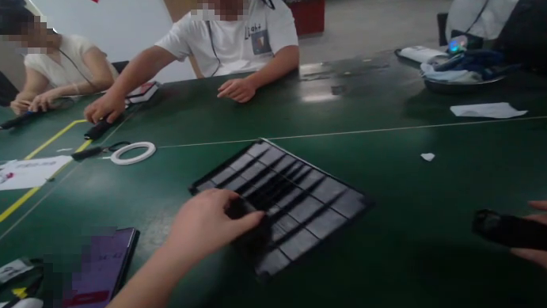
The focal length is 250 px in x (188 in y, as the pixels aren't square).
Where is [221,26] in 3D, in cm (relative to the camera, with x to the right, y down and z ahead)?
(-21.6, -69.3, 103.3)

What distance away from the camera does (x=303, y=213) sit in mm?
291

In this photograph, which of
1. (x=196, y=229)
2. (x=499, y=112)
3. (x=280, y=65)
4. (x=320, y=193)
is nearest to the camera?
(x=196, y=229)

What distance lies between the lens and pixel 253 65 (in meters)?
1.060

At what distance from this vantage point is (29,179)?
1.848 ft

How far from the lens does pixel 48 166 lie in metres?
0.610

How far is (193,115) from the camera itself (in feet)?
2.510

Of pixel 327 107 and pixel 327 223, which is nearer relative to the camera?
pixel 327 223

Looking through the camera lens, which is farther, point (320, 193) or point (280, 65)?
point (280, 65)

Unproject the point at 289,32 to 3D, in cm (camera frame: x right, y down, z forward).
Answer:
(5.9, -61.9, 99.3)

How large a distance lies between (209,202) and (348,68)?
2.900ft

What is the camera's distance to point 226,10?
828 millimetres

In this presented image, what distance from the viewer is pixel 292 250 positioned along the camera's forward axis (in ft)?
0.848

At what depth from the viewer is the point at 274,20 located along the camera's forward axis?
0.972m

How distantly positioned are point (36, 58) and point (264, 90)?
4.460 ft

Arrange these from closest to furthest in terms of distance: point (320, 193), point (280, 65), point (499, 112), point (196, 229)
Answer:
point (196, 229)
point (320, 193)
point (499, 112)
point (280, 65)

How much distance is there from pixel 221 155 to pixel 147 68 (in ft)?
2.005

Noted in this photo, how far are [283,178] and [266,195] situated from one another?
0.038 metres

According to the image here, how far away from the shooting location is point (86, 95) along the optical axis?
115.6cm

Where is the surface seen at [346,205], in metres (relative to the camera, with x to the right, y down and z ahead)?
(0.079, 0.075, 0.276)

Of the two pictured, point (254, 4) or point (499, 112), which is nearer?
point (499, 112)

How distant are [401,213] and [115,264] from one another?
0.425m

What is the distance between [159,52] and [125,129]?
45.2 cm
